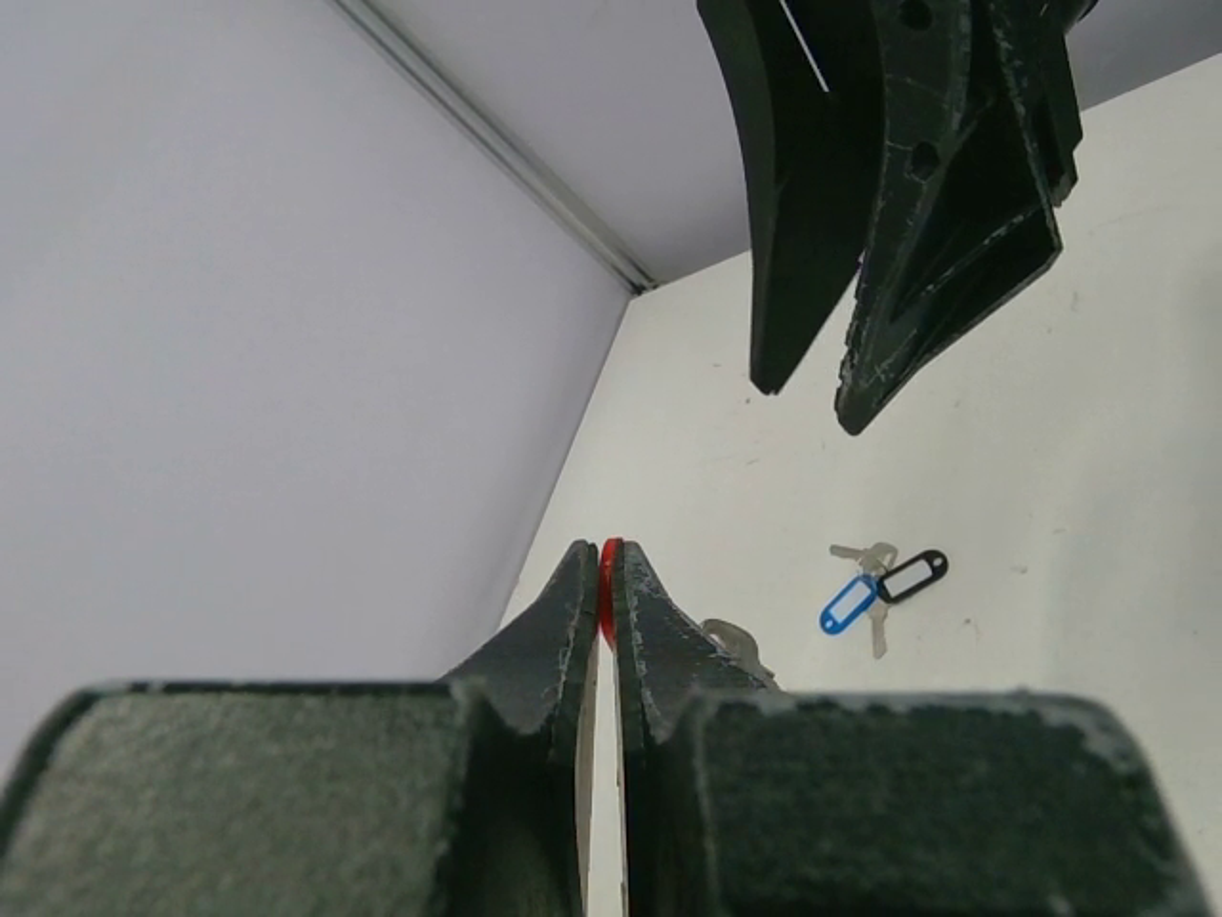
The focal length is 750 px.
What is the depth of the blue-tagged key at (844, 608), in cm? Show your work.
Physical size: about 4.8 cm
Edges: (823, 630), (874, 579)
Size in pixels = sqrt((874 - 823)^2 + (630 - 579)^2) = 72 px
Depth = focal length * physical size / size in pixels = 750 * 4.8 / 72 = 50.0 cm
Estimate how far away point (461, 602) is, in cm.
79.2
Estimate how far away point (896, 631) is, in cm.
46.7
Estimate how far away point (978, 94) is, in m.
0.177
